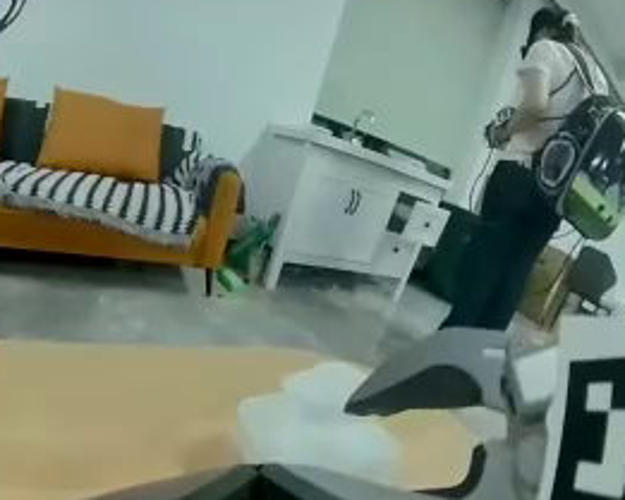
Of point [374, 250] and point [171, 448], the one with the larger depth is point [374, 250].
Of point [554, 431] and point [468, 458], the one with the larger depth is point [468, 458].
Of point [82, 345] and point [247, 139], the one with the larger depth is point [247, 139].
